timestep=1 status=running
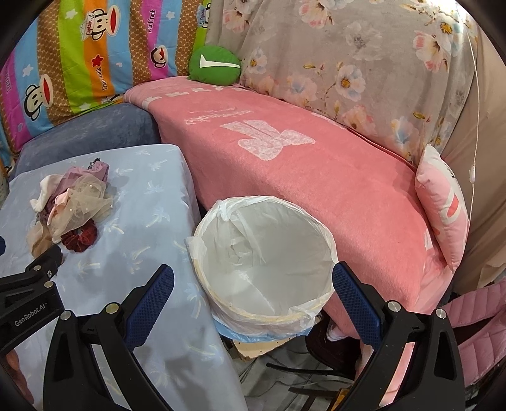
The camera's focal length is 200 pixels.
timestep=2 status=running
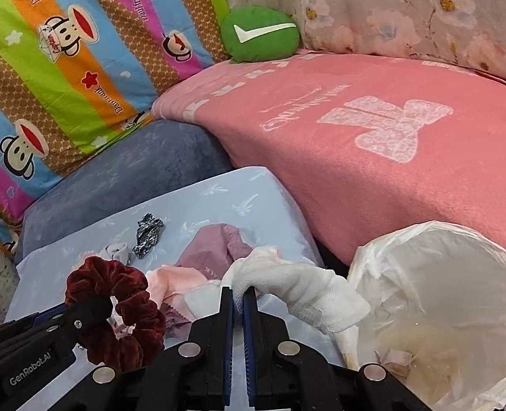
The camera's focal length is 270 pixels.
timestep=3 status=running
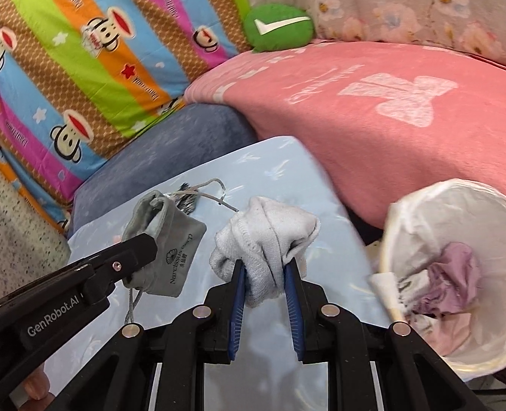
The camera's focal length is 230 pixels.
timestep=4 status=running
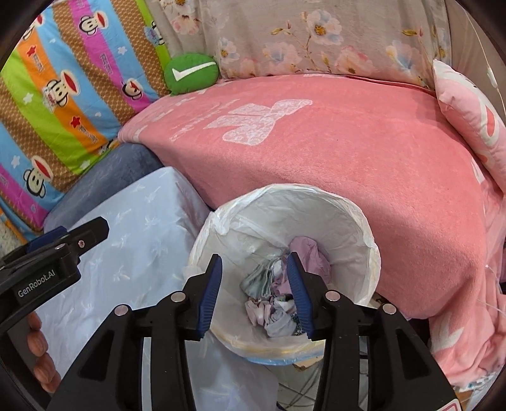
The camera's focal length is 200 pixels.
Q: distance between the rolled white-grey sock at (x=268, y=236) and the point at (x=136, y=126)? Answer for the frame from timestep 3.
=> Roughly 41 inches.
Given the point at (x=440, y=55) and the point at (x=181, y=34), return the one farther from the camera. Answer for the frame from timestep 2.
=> The point at (x=181, y=34).
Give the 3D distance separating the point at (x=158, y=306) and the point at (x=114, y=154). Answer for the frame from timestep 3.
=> Roughly 34 inches.
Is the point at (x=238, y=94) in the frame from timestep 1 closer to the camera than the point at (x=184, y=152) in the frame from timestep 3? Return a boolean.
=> False
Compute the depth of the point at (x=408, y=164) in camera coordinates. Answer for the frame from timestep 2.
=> Roughly 14 inches.
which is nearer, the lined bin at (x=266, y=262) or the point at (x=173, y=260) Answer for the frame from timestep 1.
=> The point at (x=173, y=260).
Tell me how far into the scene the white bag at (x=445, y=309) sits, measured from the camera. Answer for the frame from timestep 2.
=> Roughly 13 inches.
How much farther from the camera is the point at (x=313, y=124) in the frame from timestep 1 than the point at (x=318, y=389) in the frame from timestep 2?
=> 26 inches.
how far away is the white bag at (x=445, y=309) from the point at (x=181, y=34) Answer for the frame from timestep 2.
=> Roughly 50 inches.
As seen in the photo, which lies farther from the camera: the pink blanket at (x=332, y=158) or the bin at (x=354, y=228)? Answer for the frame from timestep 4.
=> The pink blanket.
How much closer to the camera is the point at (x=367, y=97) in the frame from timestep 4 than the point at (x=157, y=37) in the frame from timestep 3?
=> 13 inches.
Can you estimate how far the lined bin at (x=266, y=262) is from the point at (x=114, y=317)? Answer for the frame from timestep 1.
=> Roughly 18 inches.
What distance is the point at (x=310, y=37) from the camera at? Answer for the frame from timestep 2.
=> Roughly 41 inches.
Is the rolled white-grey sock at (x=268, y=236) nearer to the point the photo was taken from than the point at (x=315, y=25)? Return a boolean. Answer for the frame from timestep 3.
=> True
